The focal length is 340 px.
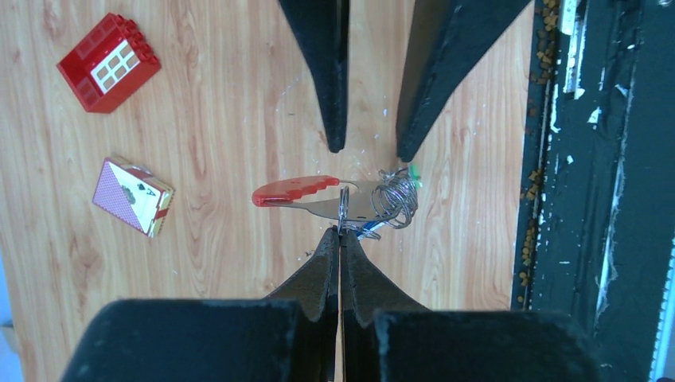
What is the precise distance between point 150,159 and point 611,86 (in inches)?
19.89

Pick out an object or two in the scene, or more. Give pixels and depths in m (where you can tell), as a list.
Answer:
- card box (132, 197): 0.418 m
- keyring (343, 208)

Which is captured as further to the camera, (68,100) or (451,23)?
(68,100)

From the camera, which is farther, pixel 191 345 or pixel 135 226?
pixel 135 226

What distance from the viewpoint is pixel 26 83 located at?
447 mm

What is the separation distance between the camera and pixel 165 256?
0.45 m

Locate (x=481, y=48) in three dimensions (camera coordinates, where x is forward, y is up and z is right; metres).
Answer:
(0.081, 0.035, 0.033)

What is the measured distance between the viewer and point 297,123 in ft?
1.25

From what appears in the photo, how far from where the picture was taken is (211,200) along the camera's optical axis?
0.42 m

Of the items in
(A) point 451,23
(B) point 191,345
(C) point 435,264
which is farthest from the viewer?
(C) point 435,264

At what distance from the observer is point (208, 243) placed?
0.43 metres

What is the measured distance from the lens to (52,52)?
43.1 centimetres

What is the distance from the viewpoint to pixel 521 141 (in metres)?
0.34

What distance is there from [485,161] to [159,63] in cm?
38.4

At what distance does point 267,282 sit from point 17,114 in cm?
40.8

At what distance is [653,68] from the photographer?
11.94 inches

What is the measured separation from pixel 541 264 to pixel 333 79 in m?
0.35

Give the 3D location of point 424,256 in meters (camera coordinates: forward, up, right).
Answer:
(0.378, -0.068, 0.089)
